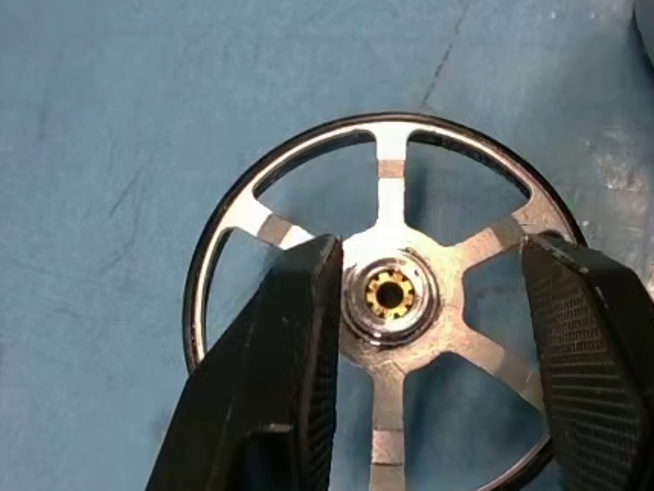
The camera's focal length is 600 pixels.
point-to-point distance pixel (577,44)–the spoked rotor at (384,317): 9 cm
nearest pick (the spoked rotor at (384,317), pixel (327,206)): the spoked rotor at (384,317)
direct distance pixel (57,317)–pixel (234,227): 8 cm
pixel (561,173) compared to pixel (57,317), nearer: pixel (561,173)
